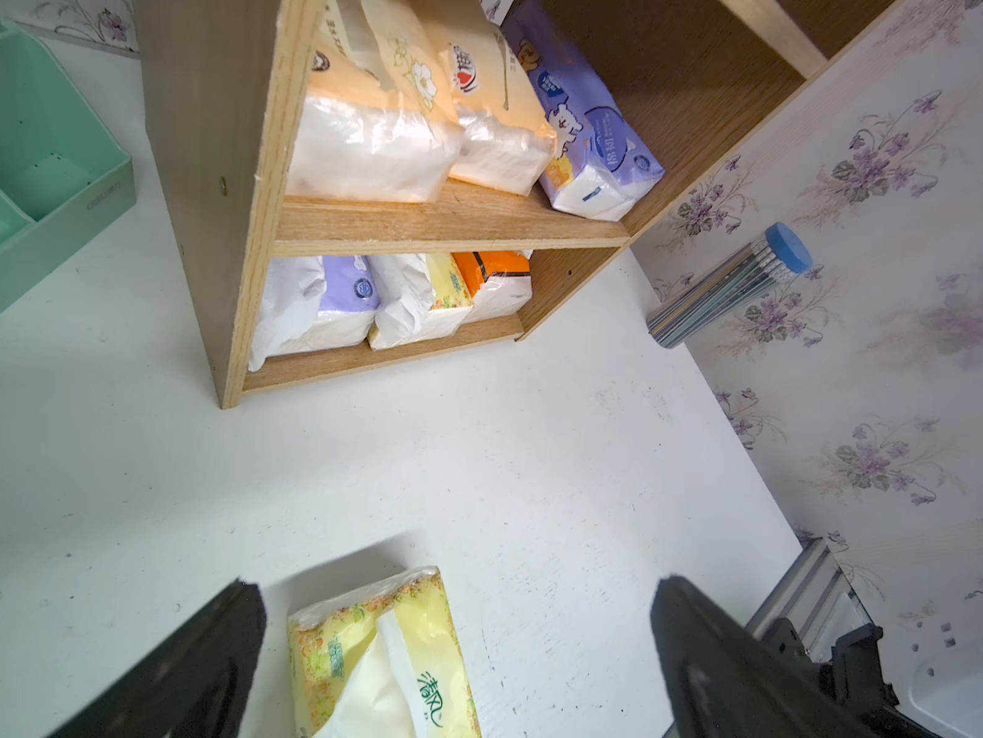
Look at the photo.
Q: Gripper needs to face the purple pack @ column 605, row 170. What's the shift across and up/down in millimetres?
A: right by 102; up by 70
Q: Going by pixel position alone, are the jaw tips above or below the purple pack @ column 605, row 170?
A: below
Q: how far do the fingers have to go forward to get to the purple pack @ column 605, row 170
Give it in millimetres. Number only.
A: 254
